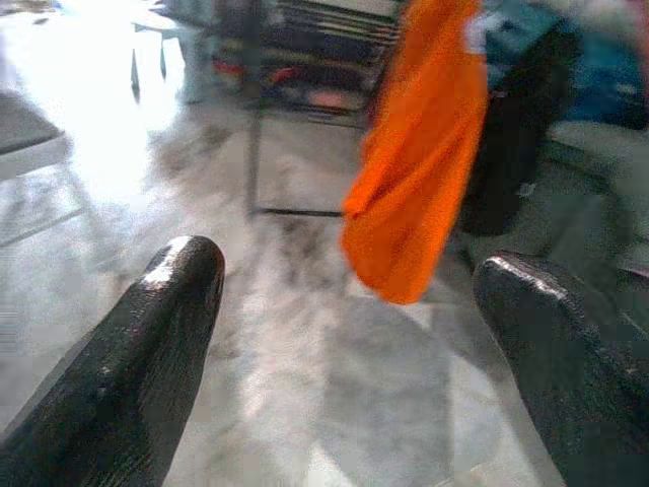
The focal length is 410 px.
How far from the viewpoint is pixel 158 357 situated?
6.5cm

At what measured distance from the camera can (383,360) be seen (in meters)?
1.02

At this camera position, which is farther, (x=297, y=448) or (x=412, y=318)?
(x=412, y=318)

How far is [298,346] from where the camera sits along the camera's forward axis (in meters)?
0.99

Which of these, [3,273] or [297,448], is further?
[3,273]

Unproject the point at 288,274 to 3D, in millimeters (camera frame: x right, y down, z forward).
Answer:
(-112, 80, 1153)

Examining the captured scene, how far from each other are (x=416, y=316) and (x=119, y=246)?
0.83m

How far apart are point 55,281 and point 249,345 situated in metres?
0.49

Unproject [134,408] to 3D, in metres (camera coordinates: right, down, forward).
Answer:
(-0.028, 0.024, 0.060)

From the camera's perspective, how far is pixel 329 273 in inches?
47.00

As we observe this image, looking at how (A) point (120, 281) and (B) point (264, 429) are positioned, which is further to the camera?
(A) point (120, 281)

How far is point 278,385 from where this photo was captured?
916 millimetres

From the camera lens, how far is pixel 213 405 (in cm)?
85.7

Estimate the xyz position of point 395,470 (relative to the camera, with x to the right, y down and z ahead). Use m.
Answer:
(0.139, 0.462, 0.849)

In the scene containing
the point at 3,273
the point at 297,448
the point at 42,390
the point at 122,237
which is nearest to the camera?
the point at 42,390

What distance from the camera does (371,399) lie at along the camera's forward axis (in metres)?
0.94

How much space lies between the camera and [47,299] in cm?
93.7

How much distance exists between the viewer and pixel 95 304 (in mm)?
954

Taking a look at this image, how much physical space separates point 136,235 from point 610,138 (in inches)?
47.43

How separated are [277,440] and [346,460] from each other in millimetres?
146

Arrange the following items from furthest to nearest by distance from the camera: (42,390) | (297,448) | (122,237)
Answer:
(122,237) → (297,448) → (42,390)

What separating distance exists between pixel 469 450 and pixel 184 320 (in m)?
1.01

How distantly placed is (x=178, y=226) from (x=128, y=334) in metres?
1.21
